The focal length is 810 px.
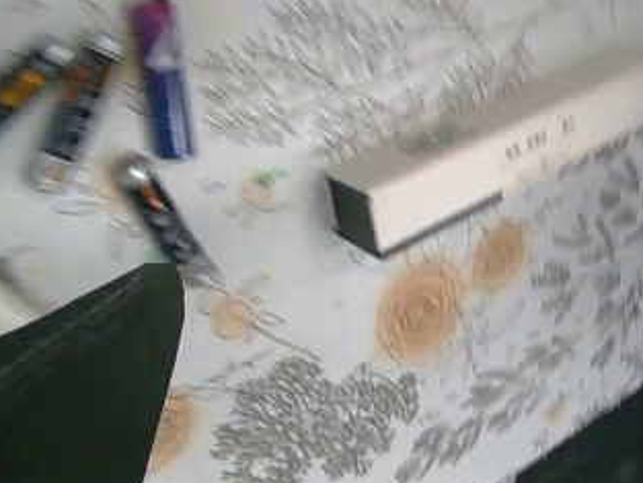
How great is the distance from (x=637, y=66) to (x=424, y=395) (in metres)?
0.152

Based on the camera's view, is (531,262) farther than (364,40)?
Yes

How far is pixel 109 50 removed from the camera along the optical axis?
0.689 ft

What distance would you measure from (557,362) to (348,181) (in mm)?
165

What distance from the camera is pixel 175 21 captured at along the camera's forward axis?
0.711ft

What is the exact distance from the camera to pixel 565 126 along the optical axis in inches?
10.99

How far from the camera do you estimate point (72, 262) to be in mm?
230

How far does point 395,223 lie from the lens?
248mm

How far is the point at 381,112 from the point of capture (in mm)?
267

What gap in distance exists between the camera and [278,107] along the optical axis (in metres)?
0.247

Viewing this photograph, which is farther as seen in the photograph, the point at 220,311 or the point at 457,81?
the point at 457,81

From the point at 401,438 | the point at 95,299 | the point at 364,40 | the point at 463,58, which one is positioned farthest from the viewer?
the point at 401,438

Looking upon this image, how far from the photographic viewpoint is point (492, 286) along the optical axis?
1.058 feet

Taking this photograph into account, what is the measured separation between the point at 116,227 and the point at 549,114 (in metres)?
0.147

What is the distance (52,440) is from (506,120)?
20.1 cm

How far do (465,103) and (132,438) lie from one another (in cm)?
19.1

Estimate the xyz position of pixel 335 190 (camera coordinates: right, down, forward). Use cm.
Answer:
(0.5, -1.7, 26.0)

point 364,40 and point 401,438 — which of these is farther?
point 401,438

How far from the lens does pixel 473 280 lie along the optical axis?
315 millimetres

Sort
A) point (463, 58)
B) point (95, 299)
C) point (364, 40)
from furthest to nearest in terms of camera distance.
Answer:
point (463, 58) → point (364, 40) → point (95, 299)

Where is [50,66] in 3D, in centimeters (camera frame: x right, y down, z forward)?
(-6.5, -4.3, 20.2)

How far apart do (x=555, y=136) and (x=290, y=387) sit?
0.127 m

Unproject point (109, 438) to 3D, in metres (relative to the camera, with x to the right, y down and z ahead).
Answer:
(-0.030, 0.029, 0.124)
